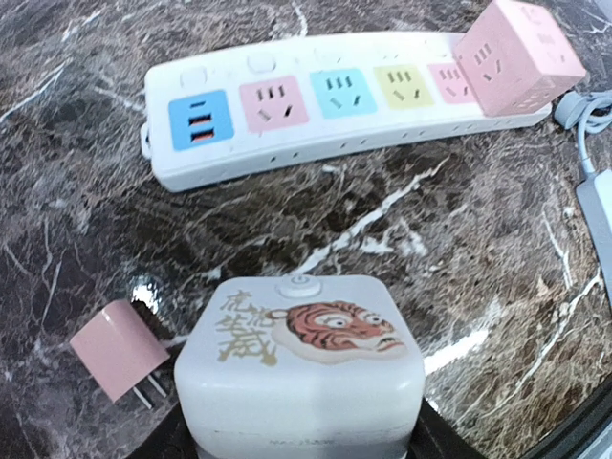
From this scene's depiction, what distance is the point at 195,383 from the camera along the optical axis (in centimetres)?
6.0

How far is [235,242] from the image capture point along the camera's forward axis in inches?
7.40

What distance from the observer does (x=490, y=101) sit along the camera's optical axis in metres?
0.178

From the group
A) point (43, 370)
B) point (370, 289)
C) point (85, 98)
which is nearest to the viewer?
point (370, 289)

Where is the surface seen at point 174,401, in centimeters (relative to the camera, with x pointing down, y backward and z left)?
(10.0, -16.6, 7.3)

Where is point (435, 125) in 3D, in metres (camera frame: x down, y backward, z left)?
(-0.066, -0.188, -0.087)

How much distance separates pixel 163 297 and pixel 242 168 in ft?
0.288

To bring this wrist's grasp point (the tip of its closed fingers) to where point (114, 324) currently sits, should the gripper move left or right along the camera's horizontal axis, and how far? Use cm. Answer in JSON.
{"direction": "left", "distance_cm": 9.8}

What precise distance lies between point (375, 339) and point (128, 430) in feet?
0.595

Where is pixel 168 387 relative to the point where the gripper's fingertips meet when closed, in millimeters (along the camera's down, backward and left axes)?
(38, -75, 78)

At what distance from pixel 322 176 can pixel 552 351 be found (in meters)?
0.225

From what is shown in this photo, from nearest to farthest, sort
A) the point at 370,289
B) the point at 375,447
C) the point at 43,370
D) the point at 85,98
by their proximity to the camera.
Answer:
the point at 375,447, the point at 370,289, the point at 43,370, the point at 85,98

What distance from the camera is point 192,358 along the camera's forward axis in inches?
2.55

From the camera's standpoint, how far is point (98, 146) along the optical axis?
191 millimetres

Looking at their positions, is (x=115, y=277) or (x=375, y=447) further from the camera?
(x=115, y=277)

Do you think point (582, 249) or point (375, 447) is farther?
point (582, 249)

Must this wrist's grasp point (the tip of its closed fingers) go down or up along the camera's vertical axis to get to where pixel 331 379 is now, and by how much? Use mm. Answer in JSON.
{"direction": "up", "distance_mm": 25}

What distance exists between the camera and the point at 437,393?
0.180 metres

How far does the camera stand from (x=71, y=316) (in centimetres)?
16.9

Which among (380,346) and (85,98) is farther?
(85,98)

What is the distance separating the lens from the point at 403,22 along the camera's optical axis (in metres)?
0.236

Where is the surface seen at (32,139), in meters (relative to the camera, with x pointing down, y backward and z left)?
(-0.070, -0.188, 0.204)

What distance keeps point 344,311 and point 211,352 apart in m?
0.035

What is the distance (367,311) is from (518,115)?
0.207 m

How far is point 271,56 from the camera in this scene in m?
0.179

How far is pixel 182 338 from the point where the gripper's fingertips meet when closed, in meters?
0.108

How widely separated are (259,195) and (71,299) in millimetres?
139
